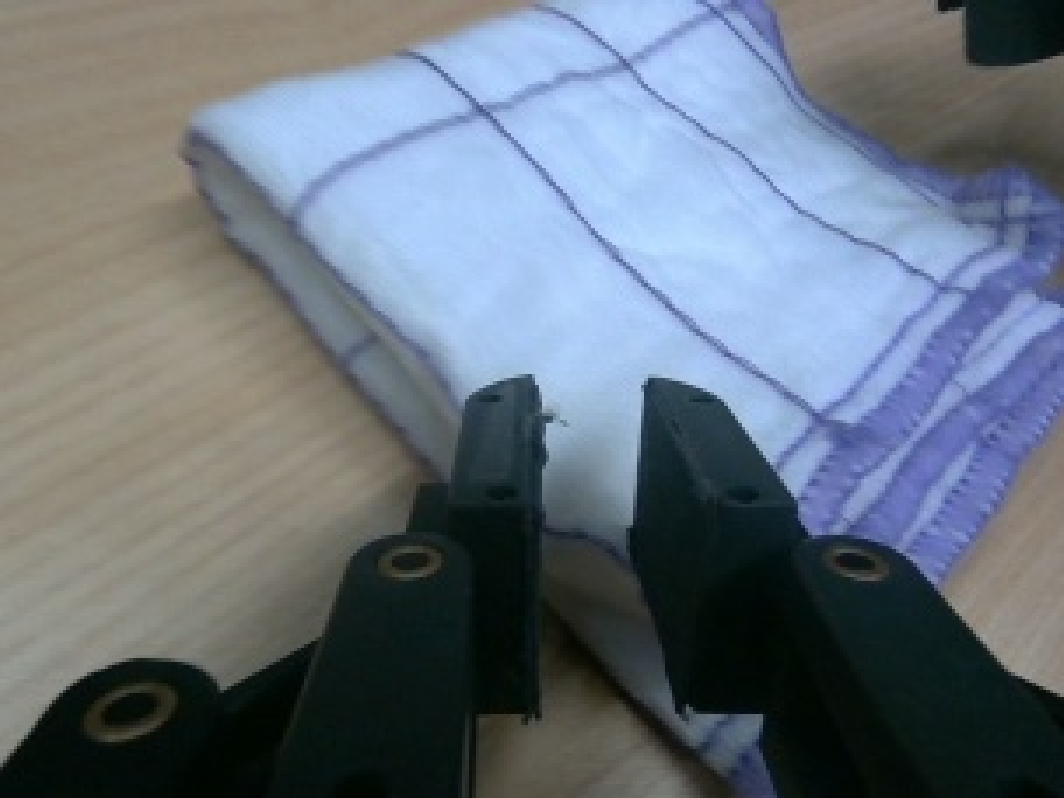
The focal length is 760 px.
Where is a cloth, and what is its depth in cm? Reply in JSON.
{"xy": [561, 201], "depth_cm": 14.8}
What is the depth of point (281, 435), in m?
0.130
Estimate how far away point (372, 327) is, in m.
0.129
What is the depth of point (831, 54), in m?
0.232
